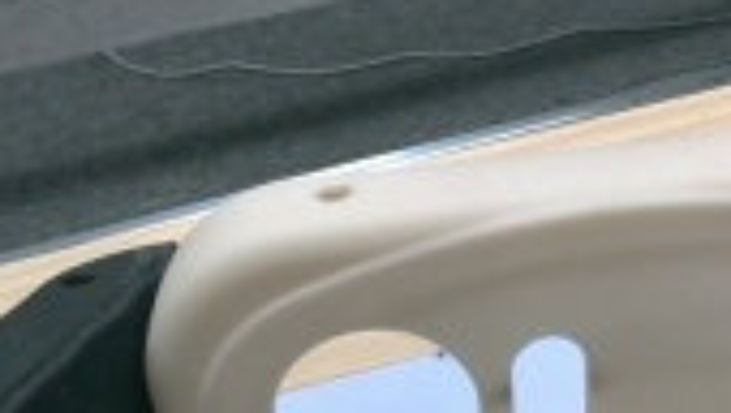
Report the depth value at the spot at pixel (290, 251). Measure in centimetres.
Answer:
7.9 centimetres
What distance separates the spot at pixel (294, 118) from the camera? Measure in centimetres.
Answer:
142.2 centimetres
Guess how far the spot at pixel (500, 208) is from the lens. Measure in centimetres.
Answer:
7.8 centimetres
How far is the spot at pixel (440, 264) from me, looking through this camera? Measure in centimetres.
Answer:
7.8 centimetres
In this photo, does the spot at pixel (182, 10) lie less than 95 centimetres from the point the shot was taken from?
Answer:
no
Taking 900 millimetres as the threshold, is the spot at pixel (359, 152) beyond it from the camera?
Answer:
yes
